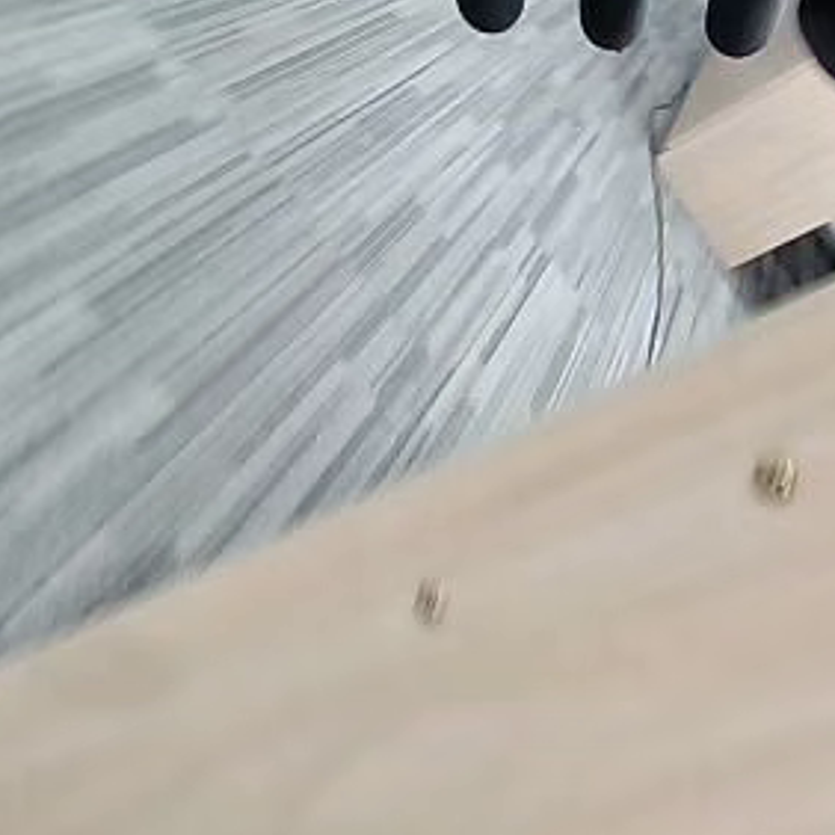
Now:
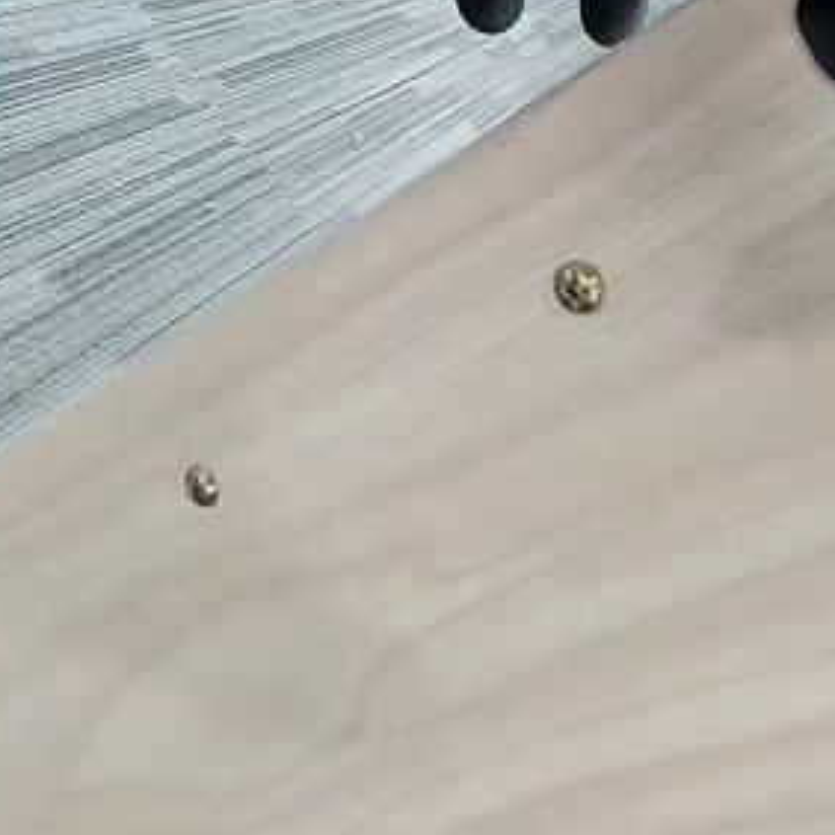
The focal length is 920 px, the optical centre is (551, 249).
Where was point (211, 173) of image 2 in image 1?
[229, 188]
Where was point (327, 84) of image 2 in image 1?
[331, 89]
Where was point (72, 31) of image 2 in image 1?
[86, 57]
